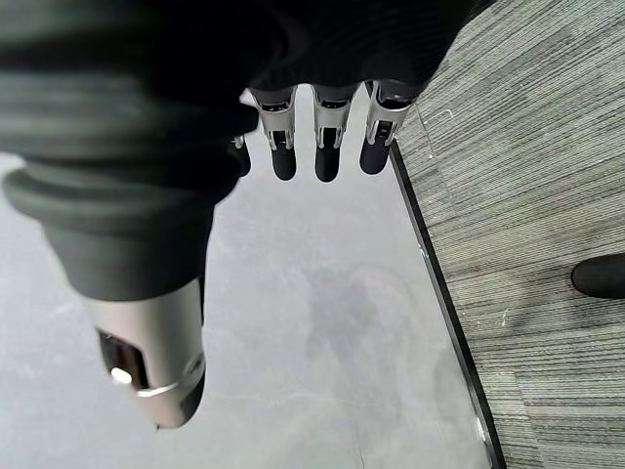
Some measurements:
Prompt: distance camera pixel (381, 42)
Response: Looks like 3 inches.

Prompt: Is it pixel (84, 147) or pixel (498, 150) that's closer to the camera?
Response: Pixel (84, 147), I think.

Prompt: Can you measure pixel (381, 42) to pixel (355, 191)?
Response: Around 21 inches.

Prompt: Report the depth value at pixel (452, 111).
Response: Somewhere near 28 inches.

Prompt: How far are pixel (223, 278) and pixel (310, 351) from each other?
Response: ~6 inches

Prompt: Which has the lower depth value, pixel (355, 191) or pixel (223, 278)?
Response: The closer one is pixel (223, 278).

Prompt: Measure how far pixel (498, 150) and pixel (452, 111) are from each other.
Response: Roughly 5 inches.

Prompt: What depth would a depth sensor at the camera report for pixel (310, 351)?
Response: Somewhere near 16 inches.

